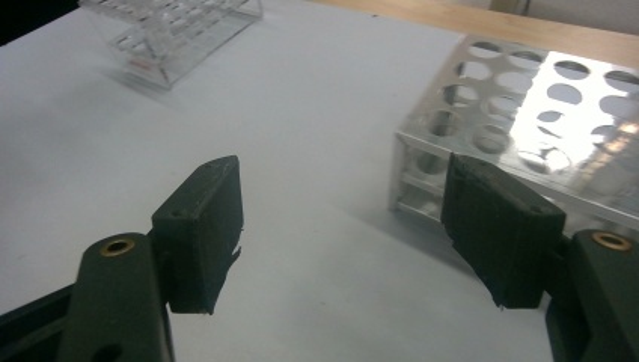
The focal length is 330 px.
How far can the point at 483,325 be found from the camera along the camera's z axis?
0.566ft

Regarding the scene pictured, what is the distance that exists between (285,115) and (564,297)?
0.814ft

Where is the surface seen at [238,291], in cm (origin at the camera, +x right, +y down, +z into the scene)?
(-4.8, 6.7, 19.7)

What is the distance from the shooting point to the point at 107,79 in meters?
0.350

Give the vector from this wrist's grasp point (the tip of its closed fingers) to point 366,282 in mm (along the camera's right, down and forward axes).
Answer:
(19, 53, 80)

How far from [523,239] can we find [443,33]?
32.7 centimetres

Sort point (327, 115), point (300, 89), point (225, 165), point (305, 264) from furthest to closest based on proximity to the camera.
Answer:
point (300, 89) → point (327, 115) → point (305, 264) → point (225, 165)

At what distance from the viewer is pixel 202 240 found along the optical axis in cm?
7.3

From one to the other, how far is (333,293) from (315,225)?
1.84 inches

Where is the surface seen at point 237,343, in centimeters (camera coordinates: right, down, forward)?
(-4.5, 8.9, 17.9)

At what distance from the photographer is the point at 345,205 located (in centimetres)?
22.6

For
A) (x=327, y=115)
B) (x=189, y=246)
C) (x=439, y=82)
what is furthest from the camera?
(x=327, y=115)

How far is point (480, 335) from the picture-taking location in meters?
0.170

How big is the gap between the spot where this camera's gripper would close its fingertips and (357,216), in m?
0.110

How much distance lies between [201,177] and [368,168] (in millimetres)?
170

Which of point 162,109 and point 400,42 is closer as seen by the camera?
point 162,109

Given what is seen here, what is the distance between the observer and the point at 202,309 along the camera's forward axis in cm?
7.5

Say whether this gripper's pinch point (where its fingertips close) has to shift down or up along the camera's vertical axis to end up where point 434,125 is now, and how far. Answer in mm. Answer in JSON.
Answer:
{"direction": "up", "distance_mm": 34}

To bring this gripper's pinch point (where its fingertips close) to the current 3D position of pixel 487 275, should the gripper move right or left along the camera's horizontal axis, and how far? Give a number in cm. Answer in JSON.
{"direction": "right", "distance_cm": 3.4}

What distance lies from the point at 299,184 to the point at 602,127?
173 mm

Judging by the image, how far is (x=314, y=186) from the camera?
238 mm

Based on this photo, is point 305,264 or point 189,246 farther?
point 305,264

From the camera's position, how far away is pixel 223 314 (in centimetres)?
18.9

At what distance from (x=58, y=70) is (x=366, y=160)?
37.3 cm

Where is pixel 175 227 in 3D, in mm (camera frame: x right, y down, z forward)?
(-31, 10, 70)

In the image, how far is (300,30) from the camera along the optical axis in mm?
372

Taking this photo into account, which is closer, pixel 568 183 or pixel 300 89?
pixel 568 183
